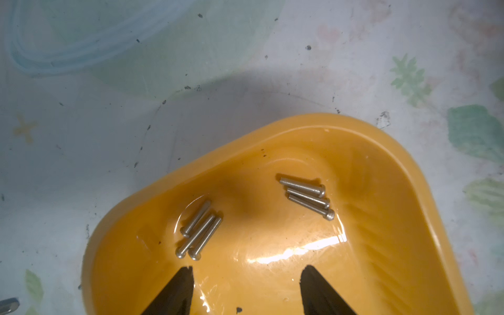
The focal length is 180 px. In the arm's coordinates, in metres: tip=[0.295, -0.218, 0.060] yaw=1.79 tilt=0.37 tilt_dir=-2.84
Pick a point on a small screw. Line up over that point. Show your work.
Small screw: pixel (328, 213)
Spot straight below the gripper: (248, 229)
Error right in the image ≈ 0.061 m
Error up in the image ≈ 0.014 m
Image right, in the arm's axes = (cos(yaw), sin(yaw)) = (cos(1.79), sin(1.79)) = (-0.217, 0.976)
Image up, in the arm's axes = (-sin(yaw), cos(yaw)) = (-0.976, -0.217)
Move = error right × image right + error up × image up = 0.061 × (-0.217, 0.976) + 0.014 × (-0.976, -0.217) = (-0.027, 0.056) m
New position = tip + move = (0.295, -0.218) + (-0.027, 0.056) = (0.268, -0.162) m
Length of the move = √((-0.027)² + 0.056²) = 0.062 m
Lined up before moving (within 0.02 m)? 0.062 ≥ 0.02, so no
